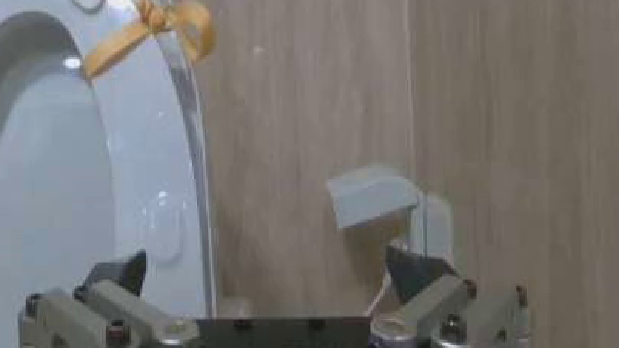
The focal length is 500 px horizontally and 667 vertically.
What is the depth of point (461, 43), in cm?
68.9
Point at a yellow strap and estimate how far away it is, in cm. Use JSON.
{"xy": [188, 19], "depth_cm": 50.5}
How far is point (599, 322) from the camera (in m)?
0.413
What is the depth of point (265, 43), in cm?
78.9
